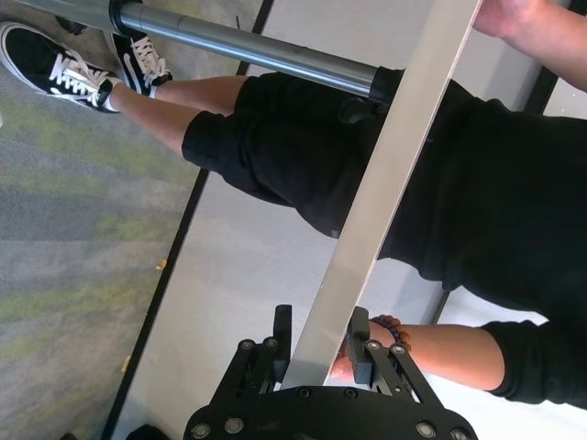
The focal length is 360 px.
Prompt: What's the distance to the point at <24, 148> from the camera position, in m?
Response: 0.783

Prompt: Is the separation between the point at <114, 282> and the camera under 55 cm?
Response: No.

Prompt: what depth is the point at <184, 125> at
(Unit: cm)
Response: 72.8

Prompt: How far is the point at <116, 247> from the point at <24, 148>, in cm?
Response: 44.3

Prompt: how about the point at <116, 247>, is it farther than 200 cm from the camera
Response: No.

